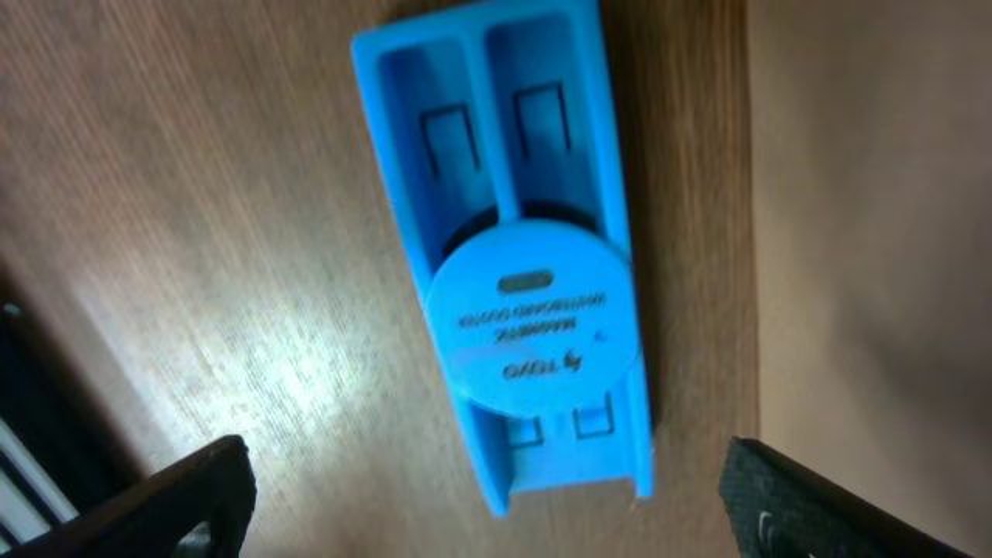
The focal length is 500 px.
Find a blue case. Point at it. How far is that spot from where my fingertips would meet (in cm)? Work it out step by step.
Where the fingertips would meet: at (490, 461), depth ≈ 9.5 cm
Blue case: at (484, 78), depth ≈ 10.9 cm
Forward = object depth - fingertip depth = 10.9 - 9.5 = 1.4 cm
Right of the fingertips ≈ -0.1 cm
Down from the fingertips ≈ -7.8 cm
Straight-line distance = √(forward² + right² + down²) = √(1.4² + (-0.1)² + (-7.8)²) = 7.9 cm
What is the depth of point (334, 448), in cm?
17.5
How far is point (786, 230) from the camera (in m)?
0.137
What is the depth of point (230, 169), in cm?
13.7
